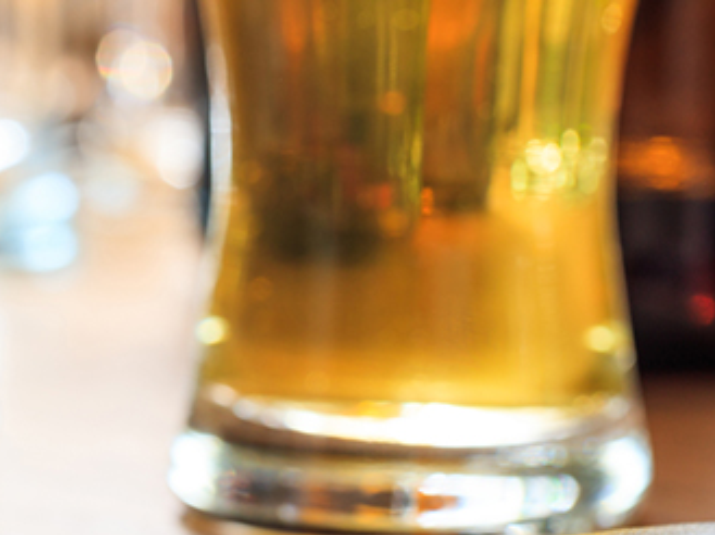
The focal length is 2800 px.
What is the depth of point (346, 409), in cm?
42.8
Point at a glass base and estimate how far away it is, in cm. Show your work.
Position in the image: (418, 486)
Endpoints: (170, 486), (648, 481)
Apparent size = √((648 - 170)² + (486 - 481)²) = 478 px
True size ≈ 7.4 cm
Distance from the camera = focal length × true size / apparent size = 2800 × 7.4 / 478 = 43.3 cm
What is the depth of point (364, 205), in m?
0.422
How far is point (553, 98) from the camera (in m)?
0.427
